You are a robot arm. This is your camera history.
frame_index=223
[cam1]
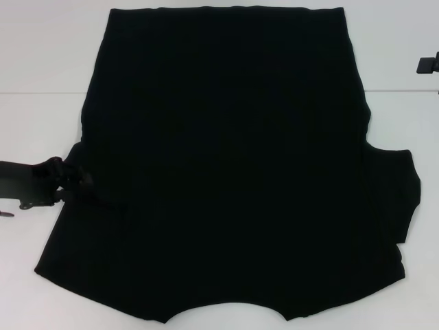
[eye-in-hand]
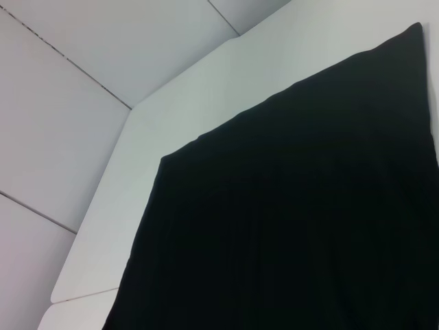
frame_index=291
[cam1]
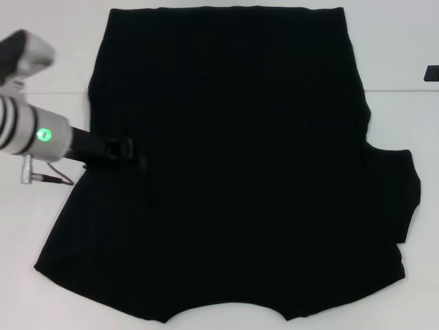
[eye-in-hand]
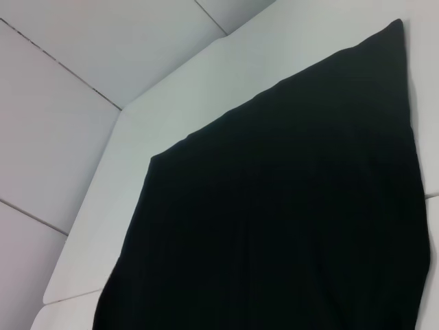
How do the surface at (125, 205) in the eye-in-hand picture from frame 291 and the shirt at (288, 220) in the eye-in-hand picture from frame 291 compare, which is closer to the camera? the shirt at (288, 220) in the eye-in-hand picture from frame 291
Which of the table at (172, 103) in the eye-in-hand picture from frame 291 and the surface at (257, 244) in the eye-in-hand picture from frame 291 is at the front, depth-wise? the surface at (257, 244) in the eye-in-hand picture from frame 291
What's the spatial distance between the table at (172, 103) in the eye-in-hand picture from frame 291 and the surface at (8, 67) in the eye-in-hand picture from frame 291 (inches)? 17.8 in
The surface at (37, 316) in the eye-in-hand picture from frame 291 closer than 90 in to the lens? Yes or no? yes
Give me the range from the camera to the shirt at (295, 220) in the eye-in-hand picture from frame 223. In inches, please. 19.8 in
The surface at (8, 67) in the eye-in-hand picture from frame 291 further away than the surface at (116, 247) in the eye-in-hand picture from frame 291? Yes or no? yes
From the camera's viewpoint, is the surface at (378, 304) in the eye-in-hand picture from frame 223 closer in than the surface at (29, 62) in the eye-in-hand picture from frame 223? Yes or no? yes
